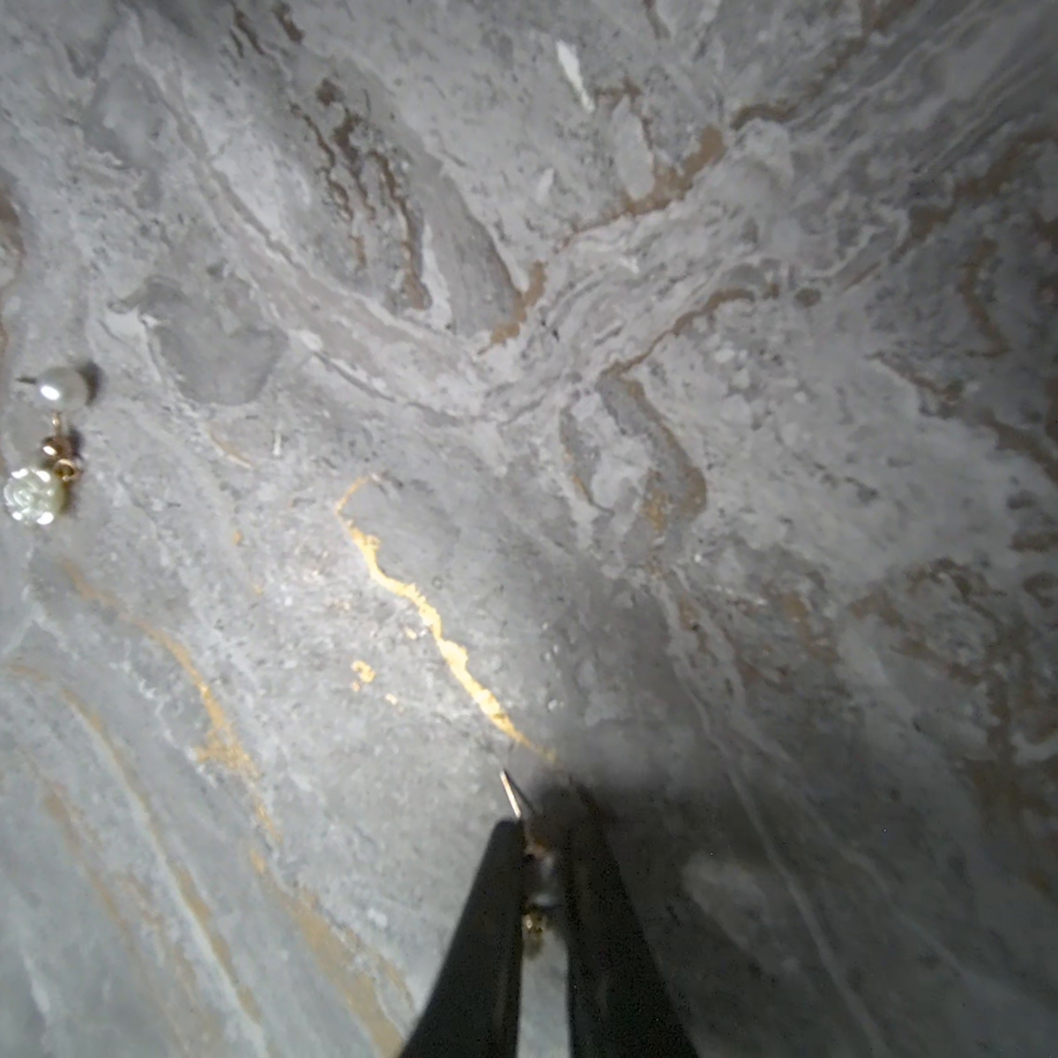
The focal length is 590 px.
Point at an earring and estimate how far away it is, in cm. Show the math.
Pixel: (34, 494)
Edges: (37, 524), (57, 368)
Size in pixels = √((57 - 37)² + (524 - 368)²) = 157 px
Real size ≈ 2.9 cm
Depth = focal length × real size / size in pixels = 590 × 2.9 / 157 = 10.9 cm
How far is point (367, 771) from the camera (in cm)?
10.6
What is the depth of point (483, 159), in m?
0.099
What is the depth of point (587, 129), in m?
0.095
